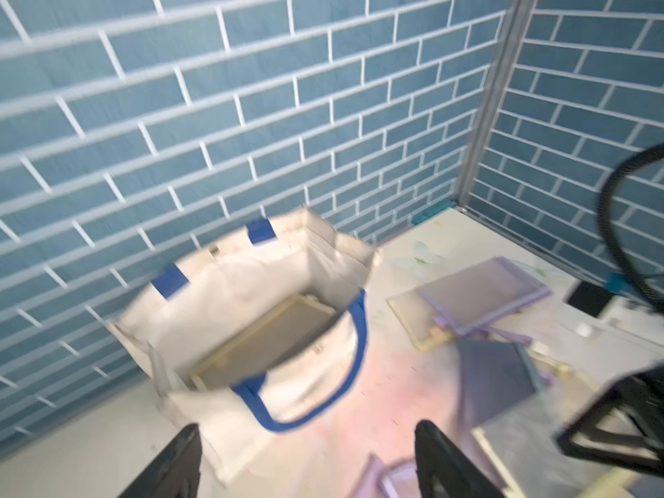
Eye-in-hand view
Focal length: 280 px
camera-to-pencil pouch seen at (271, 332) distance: 0.49 metres
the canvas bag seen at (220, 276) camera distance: 0.42 metres
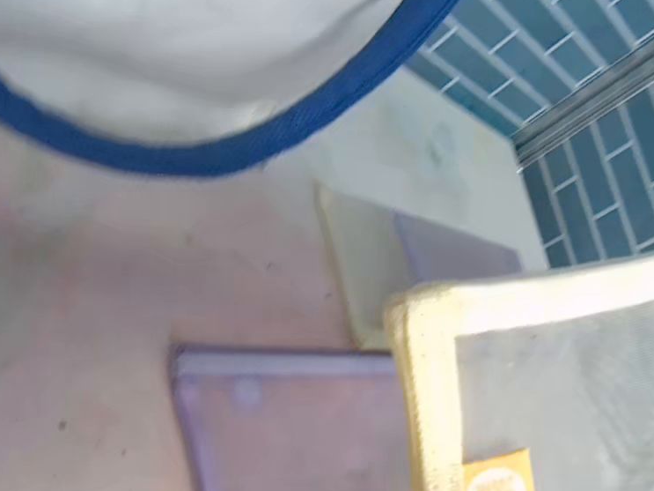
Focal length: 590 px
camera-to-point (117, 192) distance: 0.33 metres
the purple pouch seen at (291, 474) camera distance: 0.32 metres
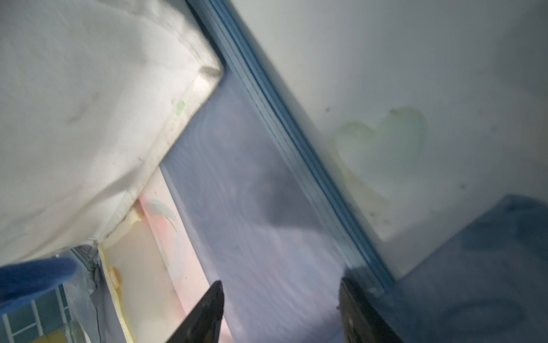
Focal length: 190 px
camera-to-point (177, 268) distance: 0.17 metres
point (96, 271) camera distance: 0.27 metres
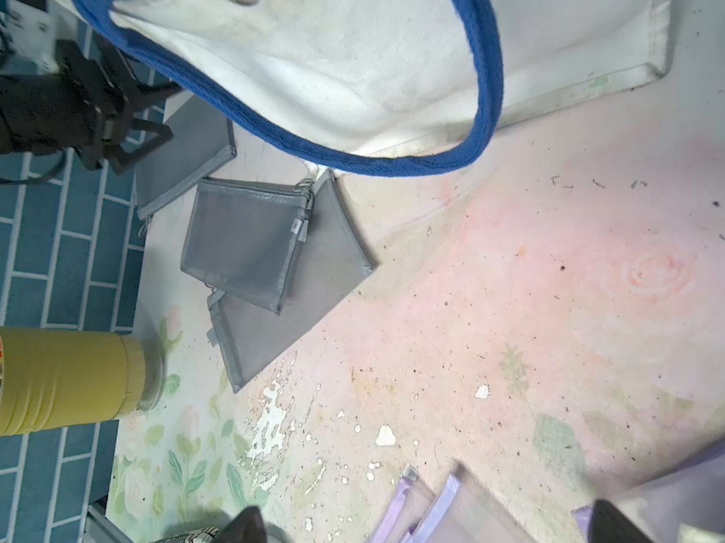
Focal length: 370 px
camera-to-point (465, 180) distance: 0.31 metres
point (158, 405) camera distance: 0.56 metres
